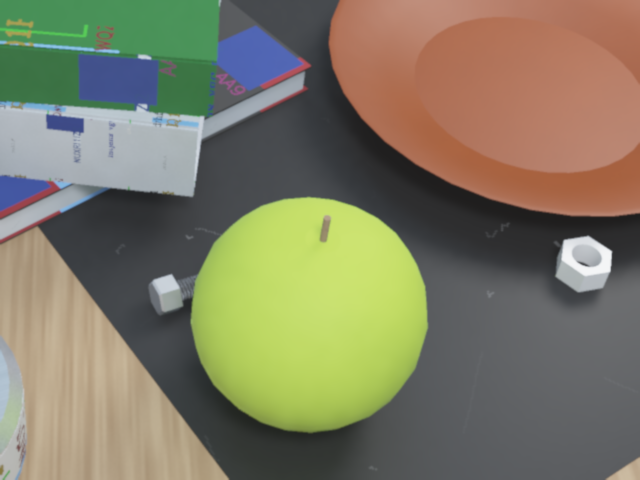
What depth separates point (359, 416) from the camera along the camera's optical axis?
0.417 meters

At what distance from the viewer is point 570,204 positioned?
51.3 centimetres

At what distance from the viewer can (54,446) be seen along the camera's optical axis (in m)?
0.427

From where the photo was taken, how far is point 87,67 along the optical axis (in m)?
0.456

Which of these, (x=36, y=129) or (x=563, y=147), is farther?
(x=563, y=147)

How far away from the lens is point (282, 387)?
0.399 metres

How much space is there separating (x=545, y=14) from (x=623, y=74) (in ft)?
0.168

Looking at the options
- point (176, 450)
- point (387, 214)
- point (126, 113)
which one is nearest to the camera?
point (176, 450)

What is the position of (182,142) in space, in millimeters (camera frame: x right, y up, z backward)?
(-51, 36, -474)

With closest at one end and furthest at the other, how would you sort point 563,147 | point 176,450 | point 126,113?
point 176,450, point 126,113, point 563,147

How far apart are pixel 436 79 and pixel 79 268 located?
0.636ft

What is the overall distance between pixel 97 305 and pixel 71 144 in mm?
61

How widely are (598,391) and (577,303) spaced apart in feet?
0.140

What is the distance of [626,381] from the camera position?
0.477 meters

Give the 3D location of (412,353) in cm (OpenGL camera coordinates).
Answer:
(3.0, -3.7, -41.5)

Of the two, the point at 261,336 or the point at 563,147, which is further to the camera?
the point at 563,147

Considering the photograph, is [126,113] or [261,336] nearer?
[261,336]

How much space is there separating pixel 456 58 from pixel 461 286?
5.46 inches

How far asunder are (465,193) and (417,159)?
32 millimetres

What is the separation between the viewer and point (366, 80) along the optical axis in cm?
55.5

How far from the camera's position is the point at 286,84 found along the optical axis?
0.557 metres

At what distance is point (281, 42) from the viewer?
56.8cm

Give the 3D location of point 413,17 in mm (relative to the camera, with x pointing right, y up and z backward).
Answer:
(44, 105, -601)
